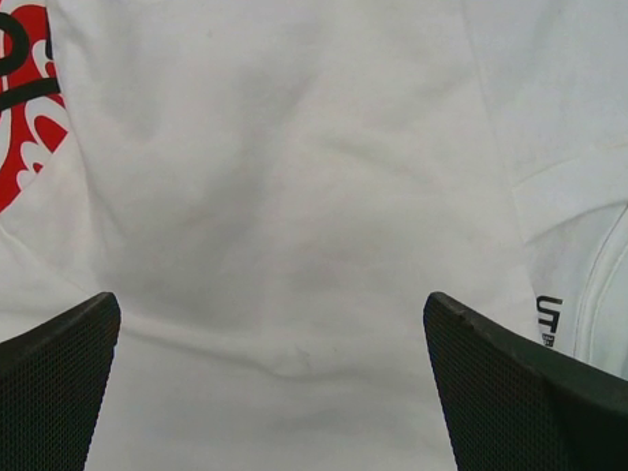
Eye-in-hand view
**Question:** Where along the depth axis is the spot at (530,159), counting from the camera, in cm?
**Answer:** 23.1 centimetres.

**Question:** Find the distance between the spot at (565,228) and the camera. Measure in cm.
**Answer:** 23.4 centimetres.

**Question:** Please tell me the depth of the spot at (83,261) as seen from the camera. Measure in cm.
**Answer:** 23.9 centimetres.

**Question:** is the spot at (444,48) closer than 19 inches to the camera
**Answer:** Yes.

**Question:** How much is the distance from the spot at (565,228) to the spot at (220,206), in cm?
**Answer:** 14.8 centimetres.

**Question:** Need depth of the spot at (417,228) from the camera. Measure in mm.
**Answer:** 235 millimetres.

